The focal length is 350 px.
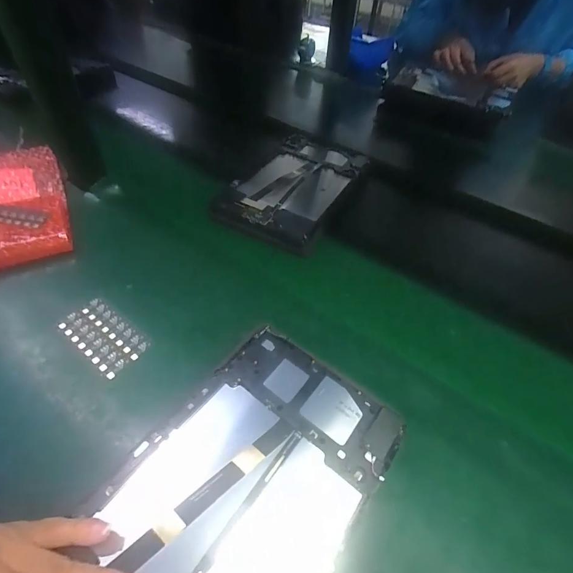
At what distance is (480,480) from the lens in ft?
0.932

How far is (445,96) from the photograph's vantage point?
2.477 feet

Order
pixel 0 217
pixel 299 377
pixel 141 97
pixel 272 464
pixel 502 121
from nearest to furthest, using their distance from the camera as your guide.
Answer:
pixel 272 464 < pixel 299 377 < pixel 0 217 < pixel 502 121 < pixel 141 97

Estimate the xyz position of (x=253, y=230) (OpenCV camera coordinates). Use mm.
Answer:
(-43, -74, 457)

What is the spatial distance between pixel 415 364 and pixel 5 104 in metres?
0.930

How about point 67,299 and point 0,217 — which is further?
point 67,299

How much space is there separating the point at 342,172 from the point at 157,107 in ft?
2.043

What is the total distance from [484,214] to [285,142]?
34.6 cm

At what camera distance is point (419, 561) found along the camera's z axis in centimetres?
24.5

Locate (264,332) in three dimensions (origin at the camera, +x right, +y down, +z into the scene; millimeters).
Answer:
(-21, 43, 325)

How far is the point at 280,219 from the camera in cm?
46.0

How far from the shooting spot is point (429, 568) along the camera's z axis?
24.2 cm

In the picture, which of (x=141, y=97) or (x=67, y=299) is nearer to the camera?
(x=67, y=299)

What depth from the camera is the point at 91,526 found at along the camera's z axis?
212 mm

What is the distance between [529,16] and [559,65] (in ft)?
0.466

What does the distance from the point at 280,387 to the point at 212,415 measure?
0.146 m

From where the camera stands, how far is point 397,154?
0.799m

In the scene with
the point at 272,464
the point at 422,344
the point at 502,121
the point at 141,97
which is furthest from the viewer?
the point at 141,97

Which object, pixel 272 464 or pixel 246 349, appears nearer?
pixel 272 464

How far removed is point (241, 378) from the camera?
0.295 metres

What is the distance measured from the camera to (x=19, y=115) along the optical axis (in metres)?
0.719

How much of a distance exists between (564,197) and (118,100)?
113.0 cm

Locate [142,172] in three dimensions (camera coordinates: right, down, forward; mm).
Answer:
(-332, -264, 791)
